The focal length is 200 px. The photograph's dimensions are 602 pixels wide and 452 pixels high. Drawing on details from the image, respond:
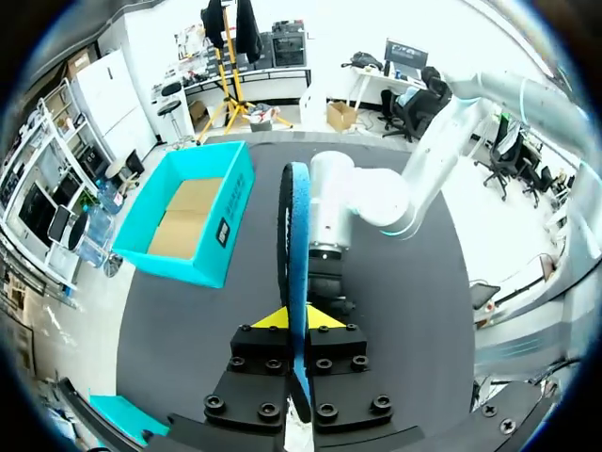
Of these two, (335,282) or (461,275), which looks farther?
(461,275)

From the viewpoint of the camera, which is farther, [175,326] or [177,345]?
[175,326]

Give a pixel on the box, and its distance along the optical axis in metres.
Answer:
[198,221], 0.528 metres

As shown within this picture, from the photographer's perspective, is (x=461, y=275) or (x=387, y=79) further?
(x=387, y=79)

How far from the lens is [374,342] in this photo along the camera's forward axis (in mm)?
353

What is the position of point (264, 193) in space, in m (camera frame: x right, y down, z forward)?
(-0.104, -0.111, 0.580)

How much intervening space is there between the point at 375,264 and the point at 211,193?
525mm

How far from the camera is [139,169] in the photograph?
2.001 meters

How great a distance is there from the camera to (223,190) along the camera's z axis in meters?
0.414

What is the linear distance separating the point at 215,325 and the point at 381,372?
0.376m

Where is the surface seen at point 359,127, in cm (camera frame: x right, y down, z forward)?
(76.2, -130.3, 219.6)

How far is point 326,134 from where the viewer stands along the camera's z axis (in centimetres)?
75.3

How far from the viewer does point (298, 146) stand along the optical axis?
27.80 inches

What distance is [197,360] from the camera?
33.3 centimetres

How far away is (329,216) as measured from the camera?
34.0 centimetres

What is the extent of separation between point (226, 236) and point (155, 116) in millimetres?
3113

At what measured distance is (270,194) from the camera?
577 millimetres

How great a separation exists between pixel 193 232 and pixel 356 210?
0.440m

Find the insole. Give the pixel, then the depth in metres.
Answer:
[296, 236], 0.079 metres
